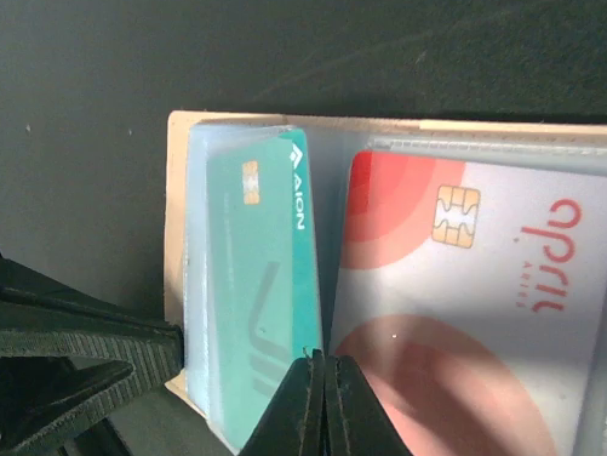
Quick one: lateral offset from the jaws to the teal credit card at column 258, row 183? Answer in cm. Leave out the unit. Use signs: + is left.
+1.6

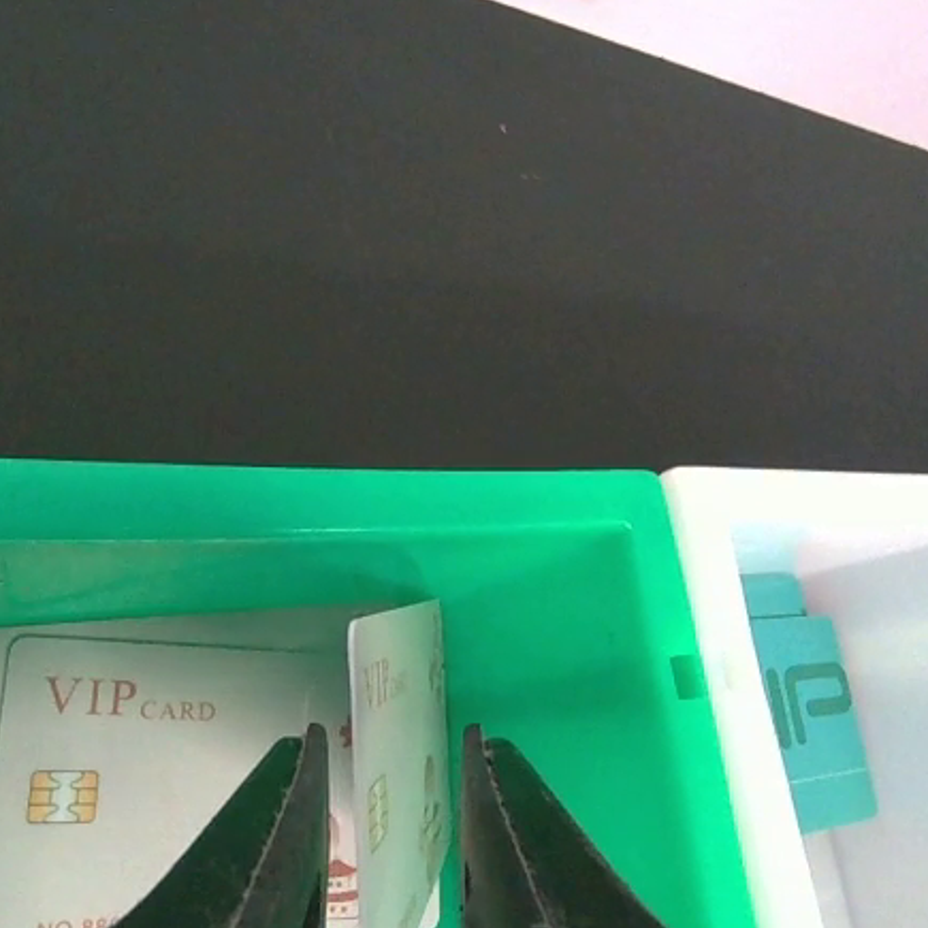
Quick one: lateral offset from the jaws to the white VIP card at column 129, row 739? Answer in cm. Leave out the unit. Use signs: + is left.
+4.9

